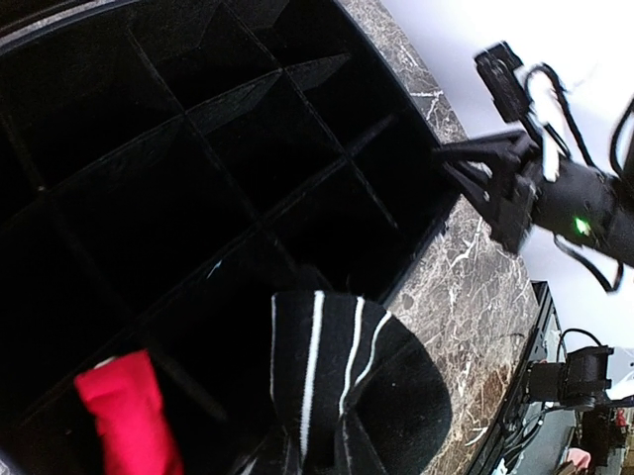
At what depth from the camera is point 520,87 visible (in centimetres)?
17.4

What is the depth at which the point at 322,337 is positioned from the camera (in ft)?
0.259

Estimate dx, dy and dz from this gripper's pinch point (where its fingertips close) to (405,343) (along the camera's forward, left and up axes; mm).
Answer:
(7, -27, 20)

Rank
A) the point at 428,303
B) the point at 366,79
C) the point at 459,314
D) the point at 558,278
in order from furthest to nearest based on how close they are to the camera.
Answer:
the point at 558,278 > the point at 459,314 > the point at 428,303 > the point at 366,79

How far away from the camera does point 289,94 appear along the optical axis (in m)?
0.217

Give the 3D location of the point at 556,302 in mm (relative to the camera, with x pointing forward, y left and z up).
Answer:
(562, -506, -130)

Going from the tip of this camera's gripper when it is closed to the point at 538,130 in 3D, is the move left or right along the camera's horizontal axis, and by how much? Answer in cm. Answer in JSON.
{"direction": "right", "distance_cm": 15.1}

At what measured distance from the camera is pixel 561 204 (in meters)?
0.186

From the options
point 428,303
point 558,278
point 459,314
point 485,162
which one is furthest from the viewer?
point 558,278

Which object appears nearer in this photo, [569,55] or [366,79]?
[366,79]

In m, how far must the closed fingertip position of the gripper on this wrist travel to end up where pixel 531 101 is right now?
0.214

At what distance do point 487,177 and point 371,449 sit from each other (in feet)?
0.814

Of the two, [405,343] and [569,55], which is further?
[569,55]

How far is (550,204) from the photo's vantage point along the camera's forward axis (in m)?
0.193

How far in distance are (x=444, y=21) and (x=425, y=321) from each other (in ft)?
1.582

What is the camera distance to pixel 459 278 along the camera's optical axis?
0.372 meters

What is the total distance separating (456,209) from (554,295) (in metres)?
0.382

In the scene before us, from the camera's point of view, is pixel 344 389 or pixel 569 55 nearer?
pixel 344 389

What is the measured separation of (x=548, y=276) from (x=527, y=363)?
21.7 cm

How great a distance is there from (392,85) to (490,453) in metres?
0.470

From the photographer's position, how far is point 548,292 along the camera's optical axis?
54.7cm

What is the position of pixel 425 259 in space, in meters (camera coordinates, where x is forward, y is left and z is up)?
(0.343, -0.122, -0.022)

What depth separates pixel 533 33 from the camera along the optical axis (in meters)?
0.376

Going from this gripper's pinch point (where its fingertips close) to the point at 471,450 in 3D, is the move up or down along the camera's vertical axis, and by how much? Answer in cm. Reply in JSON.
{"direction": "down", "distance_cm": 21.2}

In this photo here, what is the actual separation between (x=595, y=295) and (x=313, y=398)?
69.7 cm

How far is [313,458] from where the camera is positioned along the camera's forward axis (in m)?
0.070

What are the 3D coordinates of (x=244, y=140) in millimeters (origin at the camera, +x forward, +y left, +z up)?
(234, 46, 71)
